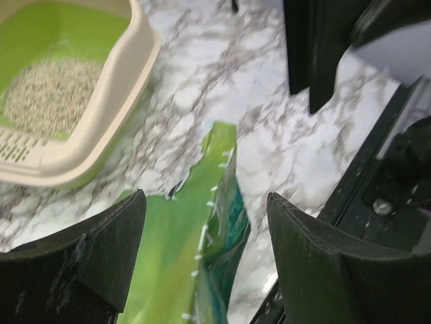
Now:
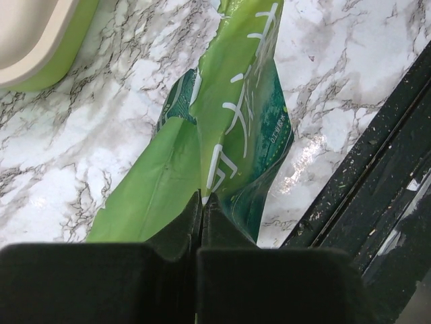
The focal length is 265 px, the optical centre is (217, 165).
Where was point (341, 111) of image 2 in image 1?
hidden
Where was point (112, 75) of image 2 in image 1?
[125, 180]
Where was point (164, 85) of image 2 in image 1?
[163, 188]
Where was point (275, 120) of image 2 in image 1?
[238, 213]
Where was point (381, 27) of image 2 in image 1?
[316, 154]
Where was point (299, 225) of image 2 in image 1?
[266, 304]
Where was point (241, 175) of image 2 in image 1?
[215, 246]
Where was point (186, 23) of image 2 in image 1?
[182, 148]
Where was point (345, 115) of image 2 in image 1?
hidden
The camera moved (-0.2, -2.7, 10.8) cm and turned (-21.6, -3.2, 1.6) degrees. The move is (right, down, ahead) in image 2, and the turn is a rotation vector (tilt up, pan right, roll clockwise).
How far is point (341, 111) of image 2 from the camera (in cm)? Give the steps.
In image 1: hidden, so can't triangulate
Depth: about 33.0 cm
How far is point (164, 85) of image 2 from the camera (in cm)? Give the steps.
In image 1: (163, 188)
Lens distortion: small
Corrected for the turn = (163, 188) rotated by (21.6, 3.2, -1.6) degrees = (176, 87)
Disparity in x = 176 - 164 = 12 px
Pixels from centre = 176 - 217 = -41 px
Depth = (focal length * move right - pixels from centre * move ahead) / disparity = (265 * (-0.2) - (-41) * 10.8) / 12 = (-53 - (-442.8)) / 12 = 389.8 / 12 = 32.5 cm
